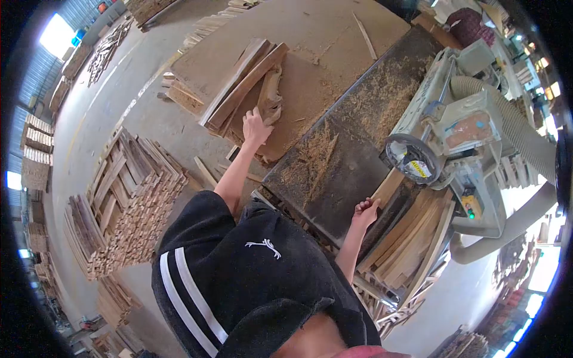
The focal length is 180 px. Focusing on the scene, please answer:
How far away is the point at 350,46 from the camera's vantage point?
740mm

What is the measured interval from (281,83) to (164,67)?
5.661 ft

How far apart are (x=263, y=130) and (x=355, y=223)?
1.398ft

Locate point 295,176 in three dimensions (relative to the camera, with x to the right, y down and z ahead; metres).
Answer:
(0.015, 0.016, 0.641)

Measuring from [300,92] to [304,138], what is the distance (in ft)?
0.659

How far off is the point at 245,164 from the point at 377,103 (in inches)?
23.48

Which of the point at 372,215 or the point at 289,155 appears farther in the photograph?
the point at 289,155

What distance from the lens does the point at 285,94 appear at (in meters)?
0.686

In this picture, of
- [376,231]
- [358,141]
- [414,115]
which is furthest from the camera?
[358,141]

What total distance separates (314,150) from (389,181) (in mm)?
314

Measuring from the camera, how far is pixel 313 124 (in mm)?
675

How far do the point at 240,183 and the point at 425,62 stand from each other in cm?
120.1

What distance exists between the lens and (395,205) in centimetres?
60.1

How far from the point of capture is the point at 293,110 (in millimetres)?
681

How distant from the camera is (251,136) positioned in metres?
0.552

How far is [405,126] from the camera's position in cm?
54.1

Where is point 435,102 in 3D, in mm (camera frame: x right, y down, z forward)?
(514, -246, 466)

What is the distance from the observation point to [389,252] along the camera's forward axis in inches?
23.55

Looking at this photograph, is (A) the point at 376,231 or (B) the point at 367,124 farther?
(B) the point at 367,124

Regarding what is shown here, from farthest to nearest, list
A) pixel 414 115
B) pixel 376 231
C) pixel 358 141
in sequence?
pixel 358 141, pixel 376 231, pixel 414 115

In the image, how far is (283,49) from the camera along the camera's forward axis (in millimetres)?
671

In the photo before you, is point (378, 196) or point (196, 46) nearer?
point (378, 196)

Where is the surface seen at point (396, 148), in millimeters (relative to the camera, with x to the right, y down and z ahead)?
(385, -87, 586)
